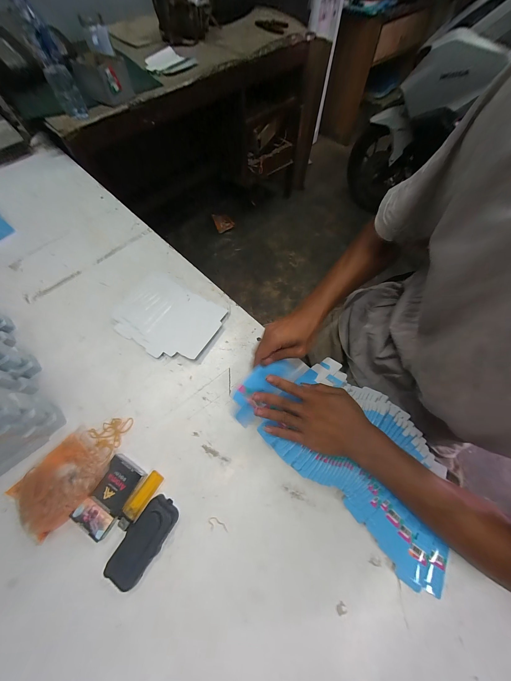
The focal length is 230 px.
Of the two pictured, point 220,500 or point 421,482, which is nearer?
point 421,482

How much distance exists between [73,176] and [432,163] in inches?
35.90

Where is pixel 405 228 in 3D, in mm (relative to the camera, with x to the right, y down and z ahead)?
(201, -151, 305)

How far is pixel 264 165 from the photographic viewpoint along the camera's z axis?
1261mm

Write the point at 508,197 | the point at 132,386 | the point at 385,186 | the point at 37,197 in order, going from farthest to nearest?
the point at 385,186
the point at 37,197
the point at 132,386
the point at 508,197

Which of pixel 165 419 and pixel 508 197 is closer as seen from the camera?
pixel 508 197

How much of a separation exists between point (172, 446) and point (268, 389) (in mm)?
194

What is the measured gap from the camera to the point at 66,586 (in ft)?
1.03

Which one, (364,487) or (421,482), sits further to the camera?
(364,487)

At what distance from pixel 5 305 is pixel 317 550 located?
76.9cm

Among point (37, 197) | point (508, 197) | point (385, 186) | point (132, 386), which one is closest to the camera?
point (508, 197)

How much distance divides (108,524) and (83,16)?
4.522 feet

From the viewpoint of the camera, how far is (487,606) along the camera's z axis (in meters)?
0.30

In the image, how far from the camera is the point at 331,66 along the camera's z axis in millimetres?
1260

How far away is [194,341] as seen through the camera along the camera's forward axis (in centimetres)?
46.4

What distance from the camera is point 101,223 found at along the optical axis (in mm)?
610

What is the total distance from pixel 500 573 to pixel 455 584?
64 millimetres

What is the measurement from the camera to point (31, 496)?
334 millimetres

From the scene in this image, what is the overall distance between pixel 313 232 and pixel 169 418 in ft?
4.81

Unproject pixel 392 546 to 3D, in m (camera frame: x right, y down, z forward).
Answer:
(0.195, 0.293, 0.322)

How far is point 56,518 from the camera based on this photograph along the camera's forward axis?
0.33m

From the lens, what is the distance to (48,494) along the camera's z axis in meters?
0.33

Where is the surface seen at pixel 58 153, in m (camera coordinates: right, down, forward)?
(-0.620, -0.587, 0.714)
